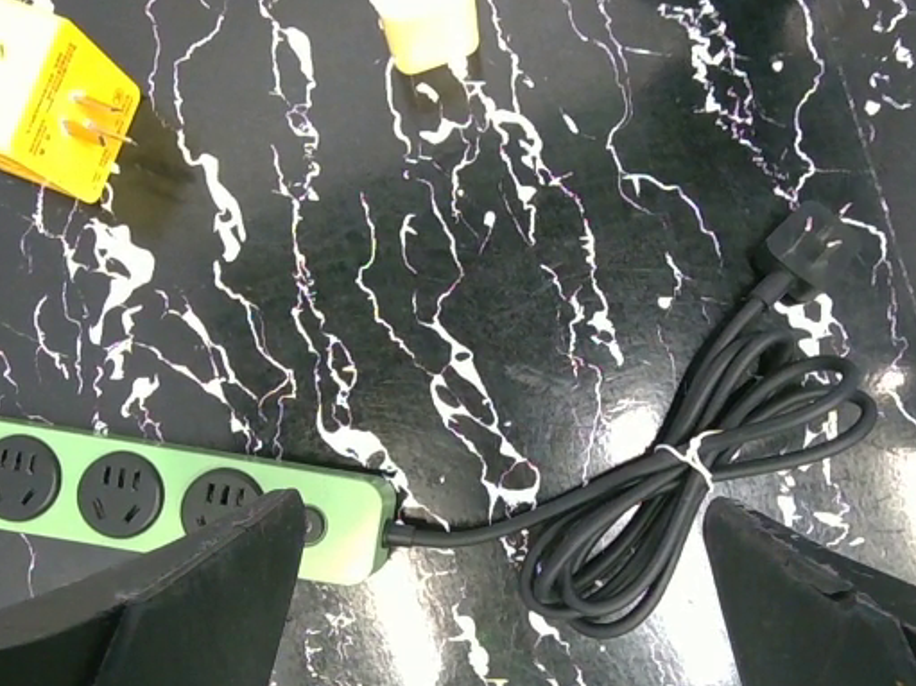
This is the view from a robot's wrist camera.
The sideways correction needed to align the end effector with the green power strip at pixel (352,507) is 2.6 inches left.
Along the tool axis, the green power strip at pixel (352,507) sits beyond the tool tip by 3.2 inches.
